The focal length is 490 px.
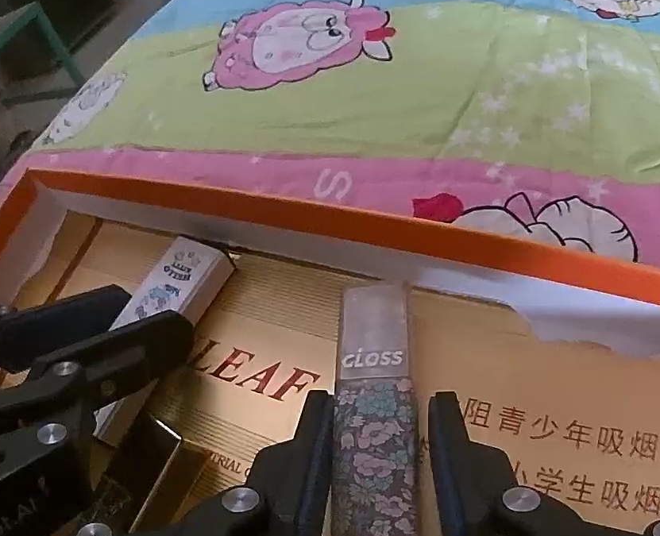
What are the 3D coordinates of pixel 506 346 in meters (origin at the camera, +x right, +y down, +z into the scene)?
(0.049, 0.022, 0.131)

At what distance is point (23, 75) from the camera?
2053mm

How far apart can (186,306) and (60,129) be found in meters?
0.217

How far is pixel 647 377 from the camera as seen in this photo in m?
0.112

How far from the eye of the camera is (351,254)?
0.150 m

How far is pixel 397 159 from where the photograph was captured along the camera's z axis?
188 mm

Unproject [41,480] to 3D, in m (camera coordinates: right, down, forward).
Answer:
(-0.055, 0.039, 0.074)

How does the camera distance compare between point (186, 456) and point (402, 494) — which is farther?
point (186, 456)

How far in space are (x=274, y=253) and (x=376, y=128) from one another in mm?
74

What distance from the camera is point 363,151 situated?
0.641 feet

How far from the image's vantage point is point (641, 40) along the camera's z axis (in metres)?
0.202

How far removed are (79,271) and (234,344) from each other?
0.093 meters

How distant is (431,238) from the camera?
12.9 centimetres

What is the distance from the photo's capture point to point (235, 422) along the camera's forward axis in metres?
0.139

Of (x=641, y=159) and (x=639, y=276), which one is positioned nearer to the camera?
(x=639, y=276)

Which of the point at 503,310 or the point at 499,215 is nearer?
the point at 503,310

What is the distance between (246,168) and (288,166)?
20 mm

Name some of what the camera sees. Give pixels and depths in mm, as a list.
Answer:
- flowered gloss box [376, 450]: 107 mm
